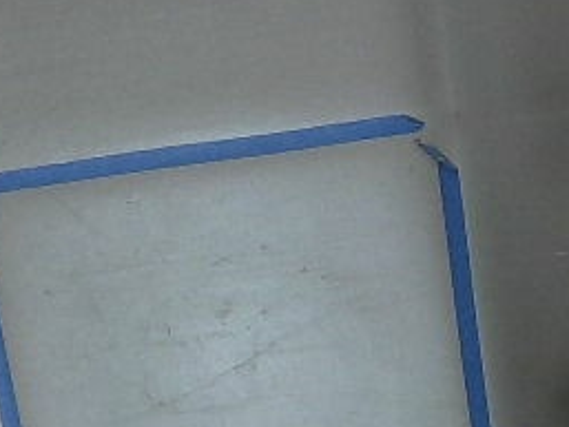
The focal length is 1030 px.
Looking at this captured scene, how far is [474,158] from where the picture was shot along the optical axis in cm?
49.8

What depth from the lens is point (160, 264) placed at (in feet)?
1.717

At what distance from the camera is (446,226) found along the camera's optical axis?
504 millimetres

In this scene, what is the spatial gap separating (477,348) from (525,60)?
0.144 metres

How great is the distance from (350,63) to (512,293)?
0.138 m

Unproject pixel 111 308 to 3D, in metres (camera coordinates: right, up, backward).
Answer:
(-0.086, -0.048, -0.529)

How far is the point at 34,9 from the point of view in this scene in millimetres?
518

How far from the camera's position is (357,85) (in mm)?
502

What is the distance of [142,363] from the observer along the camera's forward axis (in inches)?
20.86

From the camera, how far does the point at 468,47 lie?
1.619 feet

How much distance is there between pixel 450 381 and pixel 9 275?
228 millimetres

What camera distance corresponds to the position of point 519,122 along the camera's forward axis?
49.4 centimetres

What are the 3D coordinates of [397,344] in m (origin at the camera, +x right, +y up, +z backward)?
(0.057, -0.066, -0.512)

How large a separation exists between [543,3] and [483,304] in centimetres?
14.9

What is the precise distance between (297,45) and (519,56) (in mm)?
107

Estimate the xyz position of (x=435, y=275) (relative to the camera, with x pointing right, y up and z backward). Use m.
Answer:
(0.075, -0.031, -0.506)

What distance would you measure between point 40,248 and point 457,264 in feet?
0.683

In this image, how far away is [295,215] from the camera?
1.681 feet
